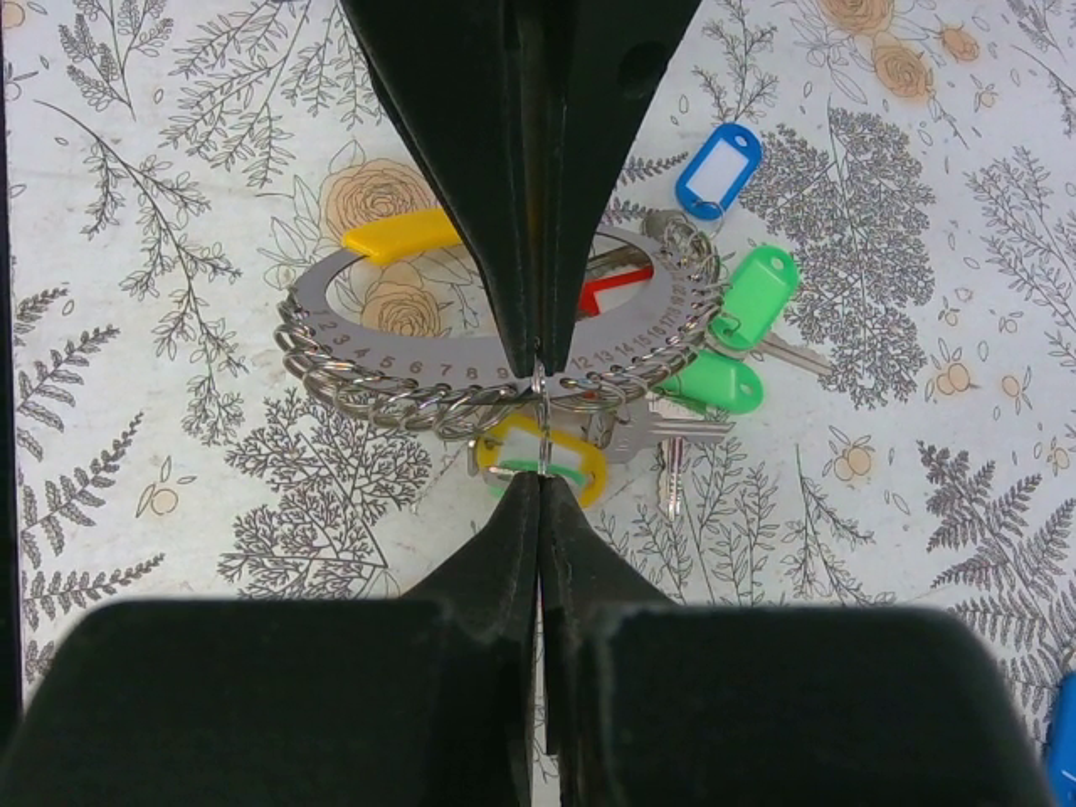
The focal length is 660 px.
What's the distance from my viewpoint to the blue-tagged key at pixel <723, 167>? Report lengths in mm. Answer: about 250 mm
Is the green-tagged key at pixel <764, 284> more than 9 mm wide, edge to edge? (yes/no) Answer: yes
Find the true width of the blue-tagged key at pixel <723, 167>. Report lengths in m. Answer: about 0.021 m
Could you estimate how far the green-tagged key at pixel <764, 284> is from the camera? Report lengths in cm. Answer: about 24.3 cm
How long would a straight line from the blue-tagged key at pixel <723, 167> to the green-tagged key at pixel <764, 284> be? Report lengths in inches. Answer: about 1.9 in
